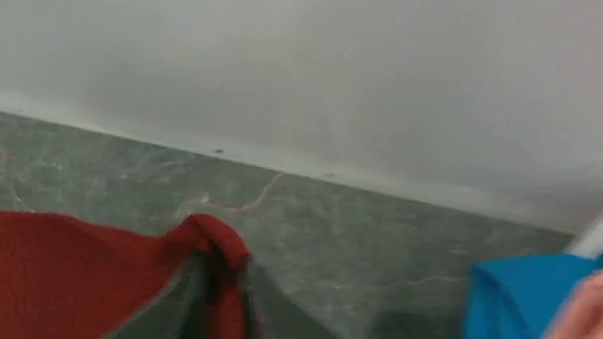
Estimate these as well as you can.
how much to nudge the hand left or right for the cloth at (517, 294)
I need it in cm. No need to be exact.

19 right

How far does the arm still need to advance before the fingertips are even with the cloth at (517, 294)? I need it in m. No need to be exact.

0.07

